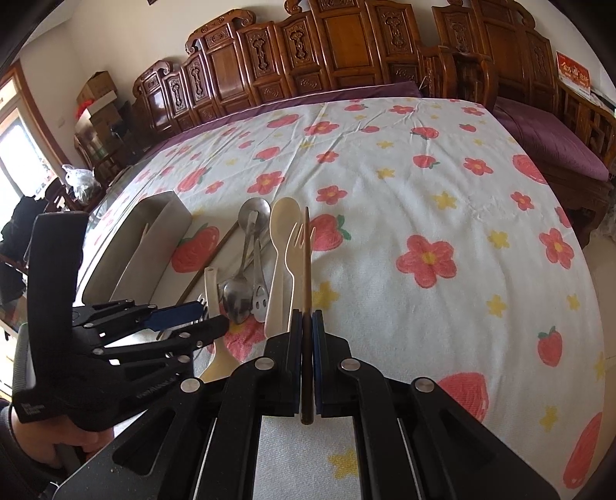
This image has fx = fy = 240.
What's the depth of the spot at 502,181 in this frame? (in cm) Estimated at 21.5 centimetres.
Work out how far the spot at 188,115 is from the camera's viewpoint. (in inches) Estimated at 49.3 inches.
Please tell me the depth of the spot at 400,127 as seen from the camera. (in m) I'd say 0.341 metres.
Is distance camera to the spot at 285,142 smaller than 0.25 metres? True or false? false
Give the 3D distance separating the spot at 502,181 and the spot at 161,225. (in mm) Approximately 451 millimetres.
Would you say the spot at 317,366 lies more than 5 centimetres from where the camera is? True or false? true
